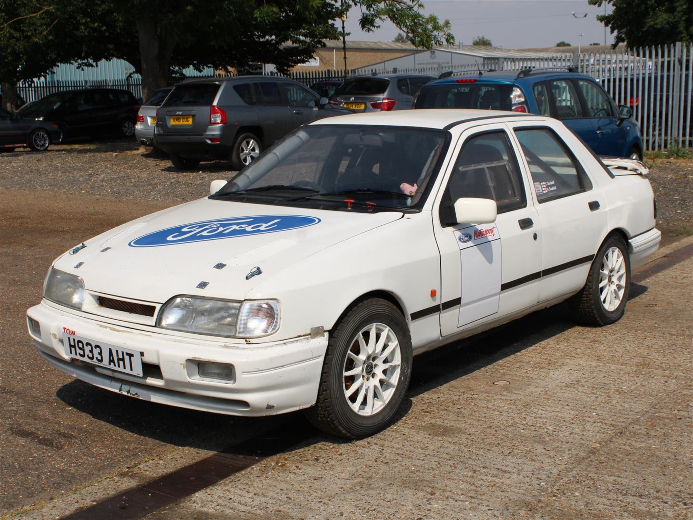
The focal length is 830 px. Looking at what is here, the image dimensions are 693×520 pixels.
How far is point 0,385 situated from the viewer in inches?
195

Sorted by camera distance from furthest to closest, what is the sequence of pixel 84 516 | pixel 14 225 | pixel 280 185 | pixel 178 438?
pixel 14 225 > pixel 280 185 > pixel 178 438 > pixel 84 516

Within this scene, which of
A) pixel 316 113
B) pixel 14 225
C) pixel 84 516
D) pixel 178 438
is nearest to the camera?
pixel 84 516

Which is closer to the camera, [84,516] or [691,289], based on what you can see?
[84,516]

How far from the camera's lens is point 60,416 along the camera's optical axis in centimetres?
455

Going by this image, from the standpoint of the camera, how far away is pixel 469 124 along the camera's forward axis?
5180mm

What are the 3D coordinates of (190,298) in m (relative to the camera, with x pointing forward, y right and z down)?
(3.87, -0.72, 0.18)

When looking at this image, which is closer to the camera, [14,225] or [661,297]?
[661,297]

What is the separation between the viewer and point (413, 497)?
3.60 metres

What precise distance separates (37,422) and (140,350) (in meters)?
1.01

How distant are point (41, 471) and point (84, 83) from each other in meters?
34.5

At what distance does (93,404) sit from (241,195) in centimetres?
156

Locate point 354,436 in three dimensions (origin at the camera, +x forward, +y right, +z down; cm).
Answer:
(418, 4, 88)

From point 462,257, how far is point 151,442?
6.43 feet

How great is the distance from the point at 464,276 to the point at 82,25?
25459mm

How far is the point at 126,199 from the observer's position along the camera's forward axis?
1313 centimetres

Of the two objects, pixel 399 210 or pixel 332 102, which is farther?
pixel 332 102

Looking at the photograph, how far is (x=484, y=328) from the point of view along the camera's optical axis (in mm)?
5070

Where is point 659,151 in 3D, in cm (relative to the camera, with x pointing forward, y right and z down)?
(1686, 634, -219)

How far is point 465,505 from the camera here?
352 centimetres

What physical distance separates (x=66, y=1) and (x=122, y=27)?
6462mm

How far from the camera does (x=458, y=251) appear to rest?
4.67 metres

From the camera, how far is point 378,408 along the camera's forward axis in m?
4.29
